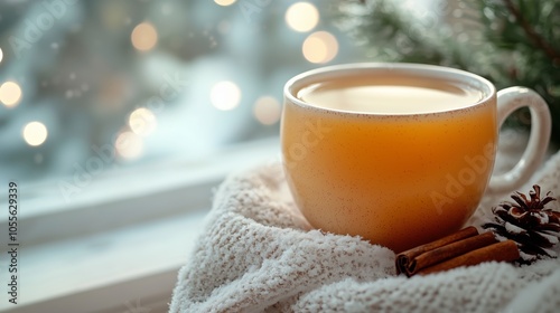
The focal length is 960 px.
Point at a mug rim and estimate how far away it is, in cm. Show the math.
Pixel: (400, 67)
Edges: (286, 83), (490, 83)
Apparent size = 490 - 286 = 204 px
Actual size: about 10.9 cm
Distance = focal length * actual size / apparent size = 960 * 10.9 / 204 = 51.3 cm
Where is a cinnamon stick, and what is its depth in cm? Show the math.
Pixel: (478, 257)
Edges: (417, 272), (518, 248)
Apparent size = sqrt((518 - 417)^2 + (272 - 248)^2) = 104 px
Actual size: about 4.9 cm
Distance = focal length * actual size / apparent size = 960 * 4.9 / 104 = 45.2 cm
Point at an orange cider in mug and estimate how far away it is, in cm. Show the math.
Pixel: (389, 155)
Edges: (283, 153), (494, 153)
Apparent size = 494 - 283 = 211 px
Actual size: about 10.1 cm
Distance = focal length * actual size / apparent size = 960 * 10.1 / 211 = 46.0 cm
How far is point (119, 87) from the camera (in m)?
0.617
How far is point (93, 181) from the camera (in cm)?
62.0
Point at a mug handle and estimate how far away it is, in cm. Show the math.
Pixel: (534, 139)
Edges: (515, 188), (528, 88)
Apparent size = sqrt((528 - 515)^2 + (188 - 88)^2) = 101 px
Actual size: about 5.4 cm
Distance = focal length * actual size / apparent size = 960 * 5.4 / 101 = 51.3 cm
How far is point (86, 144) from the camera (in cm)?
61.0
